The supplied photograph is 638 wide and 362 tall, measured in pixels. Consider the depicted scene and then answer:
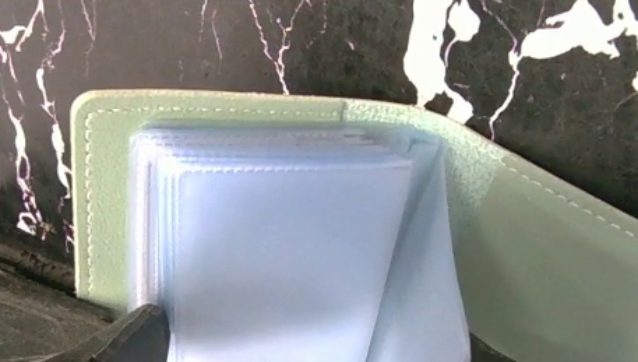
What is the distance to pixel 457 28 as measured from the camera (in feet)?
0.458

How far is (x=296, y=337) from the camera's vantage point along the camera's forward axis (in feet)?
0.509

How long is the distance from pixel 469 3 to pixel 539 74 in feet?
0.072

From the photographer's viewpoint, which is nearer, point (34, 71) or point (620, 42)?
point (620, 42)

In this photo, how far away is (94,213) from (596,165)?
0.373 feet

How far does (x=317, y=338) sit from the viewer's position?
156 millimetres

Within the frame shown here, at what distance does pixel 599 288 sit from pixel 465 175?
0.131 feet

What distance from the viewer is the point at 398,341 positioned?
143 mm

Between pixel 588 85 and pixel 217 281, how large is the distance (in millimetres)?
92

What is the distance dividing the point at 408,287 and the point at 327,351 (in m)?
0.030

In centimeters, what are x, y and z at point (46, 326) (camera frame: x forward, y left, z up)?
(14.2, 6.6, -3.5)

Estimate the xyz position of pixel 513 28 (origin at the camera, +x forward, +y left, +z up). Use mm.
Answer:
(132, -41, 32)

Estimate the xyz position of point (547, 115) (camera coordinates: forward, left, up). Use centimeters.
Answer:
(13.3, -4.9, 1.4)

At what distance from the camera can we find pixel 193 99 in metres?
0.142

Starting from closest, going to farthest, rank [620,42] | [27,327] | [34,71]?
[620,42] < [27,327] < [34,71]

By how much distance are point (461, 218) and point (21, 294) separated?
0.351 ft

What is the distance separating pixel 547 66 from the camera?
13.0 cm

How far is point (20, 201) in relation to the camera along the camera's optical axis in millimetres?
308

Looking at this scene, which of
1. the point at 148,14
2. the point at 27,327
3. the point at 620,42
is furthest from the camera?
the point at 148,14

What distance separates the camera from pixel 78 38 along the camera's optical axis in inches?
9.02

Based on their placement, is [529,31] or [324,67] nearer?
[529,31]

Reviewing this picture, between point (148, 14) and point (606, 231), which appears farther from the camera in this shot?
point (148, 14)

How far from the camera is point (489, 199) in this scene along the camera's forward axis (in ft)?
0.478
